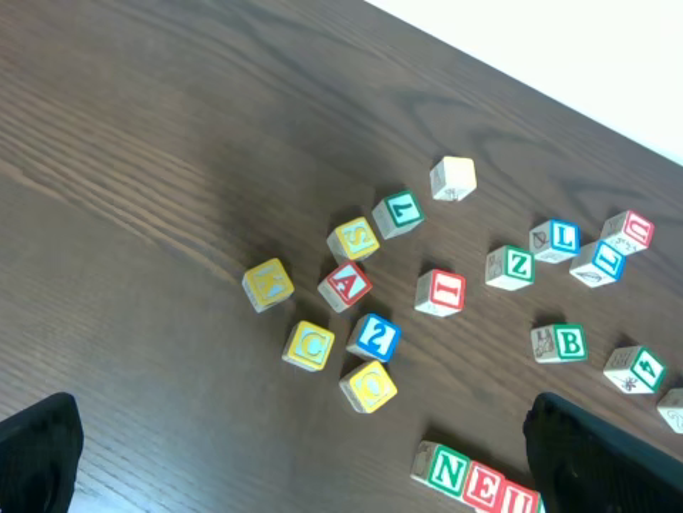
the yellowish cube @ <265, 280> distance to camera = 363 mm
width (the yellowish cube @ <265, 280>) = 33 mm
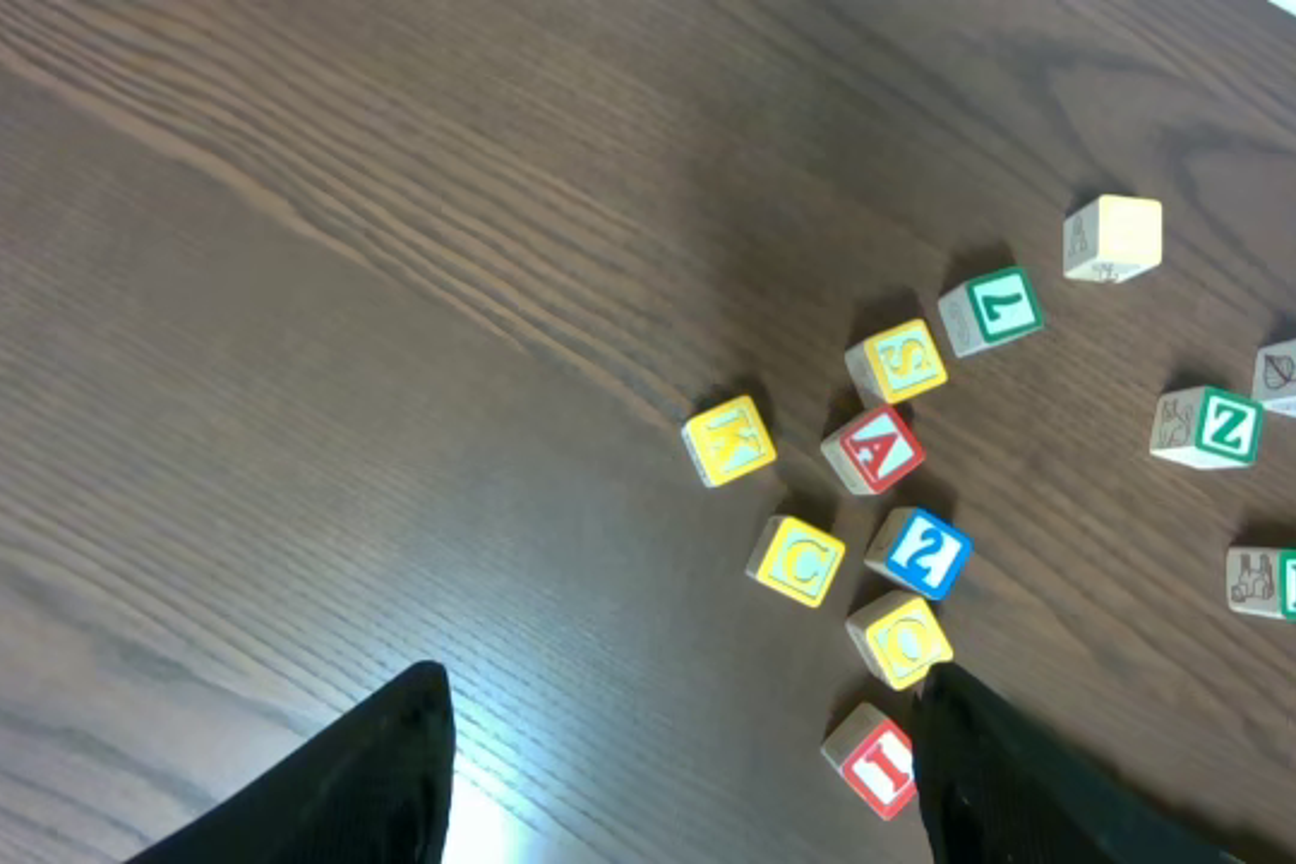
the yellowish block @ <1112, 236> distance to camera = 351 mm
